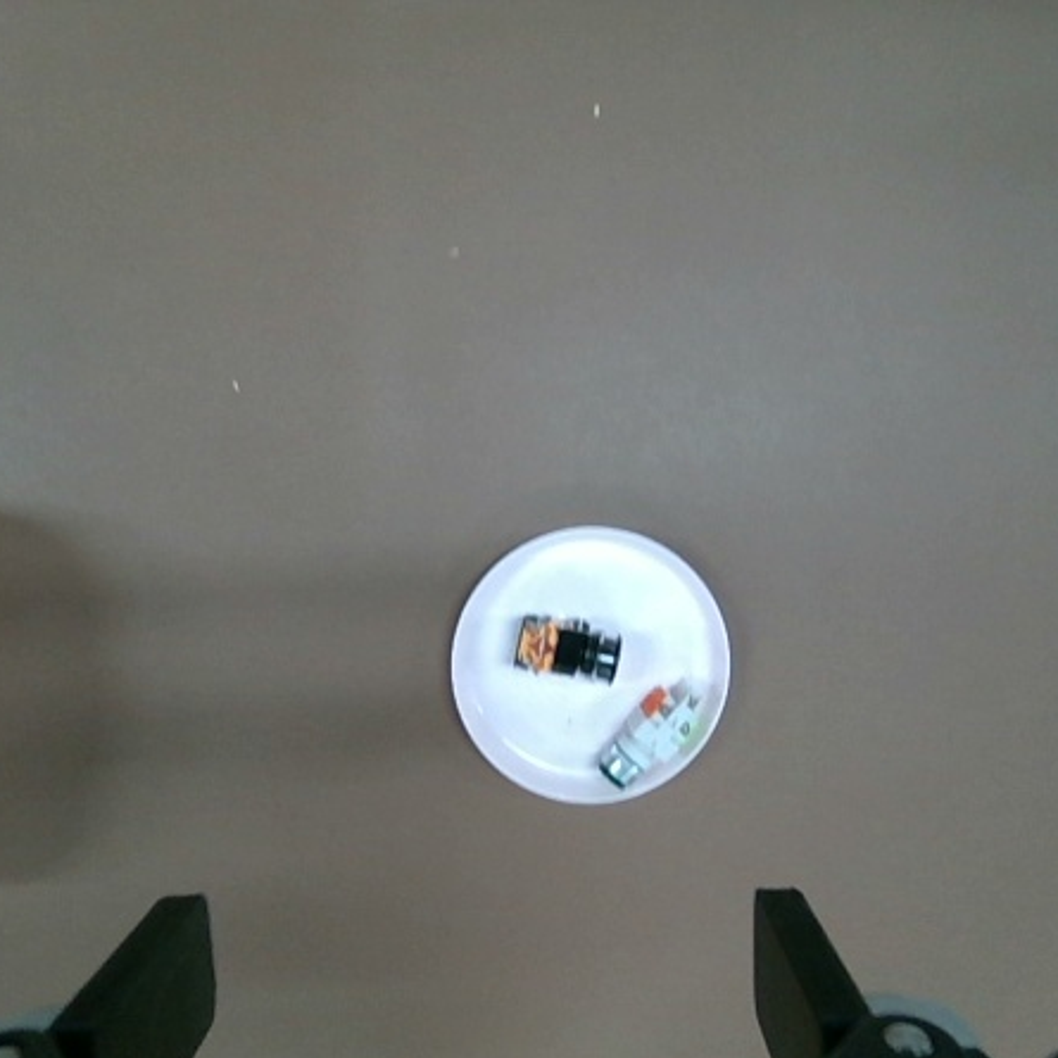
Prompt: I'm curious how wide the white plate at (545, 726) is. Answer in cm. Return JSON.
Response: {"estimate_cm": 18.4}

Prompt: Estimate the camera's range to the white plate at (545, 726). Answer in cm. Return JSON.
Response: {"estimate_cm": 62.7}

